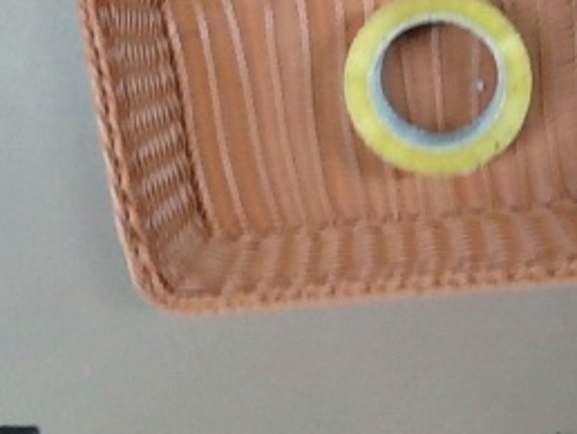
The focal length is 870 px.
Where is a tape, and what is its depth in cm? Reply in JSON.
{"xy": [419, 151], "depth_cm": 53.8}
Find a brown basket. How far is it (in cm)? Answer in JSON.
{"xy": [224, 16], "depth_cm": 57.9}
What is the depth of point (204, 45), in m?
0.584
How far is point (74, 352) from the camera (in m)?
0.636
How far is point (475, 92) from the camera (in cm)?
57.4
